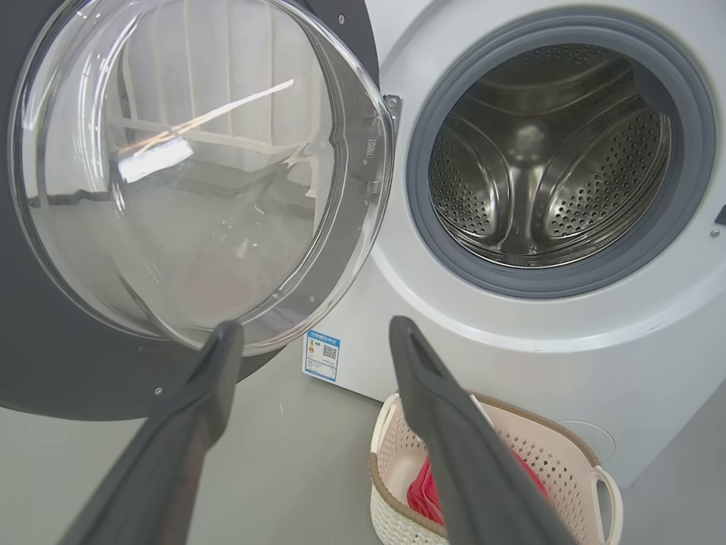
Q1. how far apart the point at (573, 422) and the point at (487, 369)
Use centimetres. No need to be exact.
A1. 15 centimetres

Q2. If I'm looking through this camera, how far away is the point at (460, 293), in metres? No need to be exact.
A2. 0.59 metres

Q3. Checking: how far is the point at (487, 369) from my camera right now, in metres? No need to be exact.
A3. 0.61 metres

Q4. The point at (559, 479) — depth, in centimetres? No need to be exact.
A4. 55 centimetres

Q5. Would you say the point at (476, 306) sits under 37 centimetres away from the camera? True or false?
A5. False

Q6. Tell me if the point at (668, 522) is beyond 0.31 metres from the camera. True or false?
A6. True

